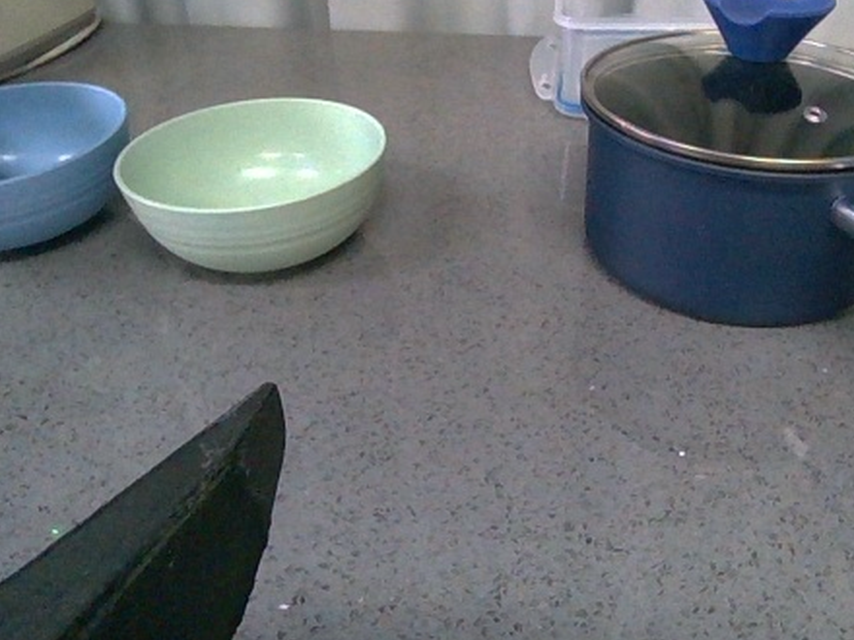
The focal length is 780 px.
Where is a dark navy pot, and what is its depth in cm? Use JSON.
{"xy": [755, 204], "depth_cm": 32.7}
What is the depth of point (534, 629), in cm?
23.6
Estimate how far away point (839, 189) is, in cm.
32.2
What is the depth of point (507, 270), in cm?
40.7
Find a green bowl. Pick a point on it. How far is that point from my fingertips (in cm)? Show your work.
Where the fingertips would meet: pixel (585, 406), depth ≈ 10.0 cm
Green bowl: pixel (251, 173), depth ≈ 45.7 cm
Forward = object depth − fingertip depth = 45.7 − 10.0 = 35.7 cm
Right of the fingertips ≈ -17.0 cm
Down from the fingertips ≈ -5.8 cm
Distance = √(forward² + right² + down²) = √(35.7² + (-17.0)² + (-5.8)²) = 40.0 cm
